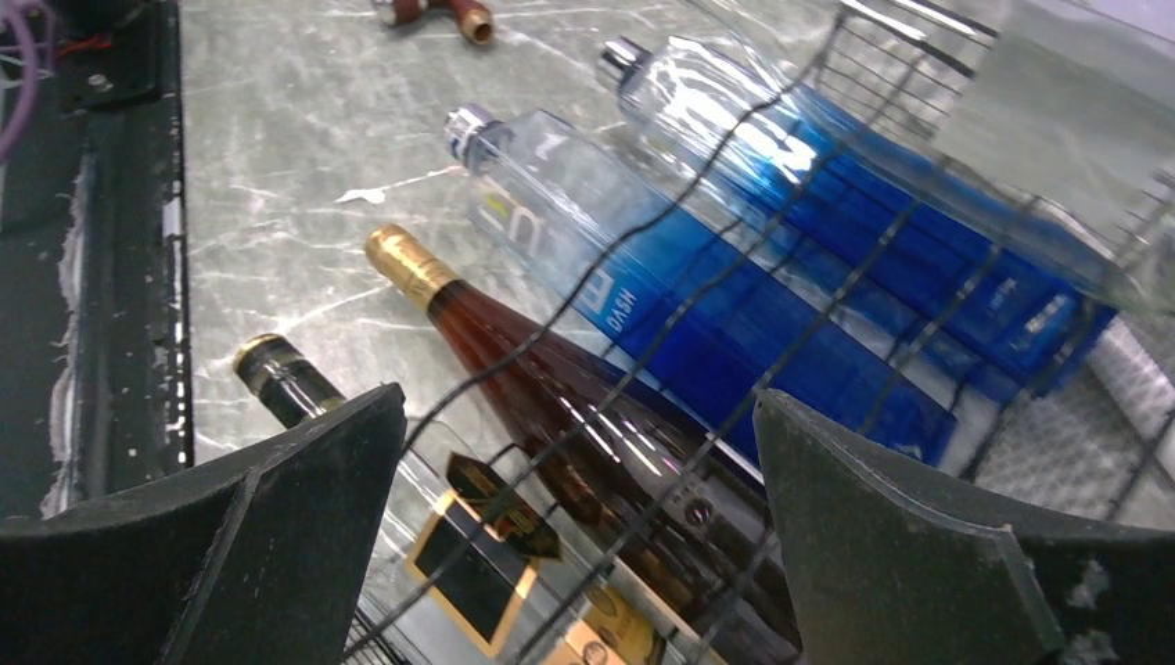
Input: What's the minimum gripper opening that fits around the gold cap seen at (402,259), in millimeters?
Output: 26 mm wide.
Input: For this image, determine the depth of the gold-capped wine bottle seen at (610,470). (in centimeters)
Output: It's roughly 26.5 cm from the lens.
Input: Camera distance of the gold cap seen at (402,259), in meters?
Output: It's roughly 0.336 m from the lens.
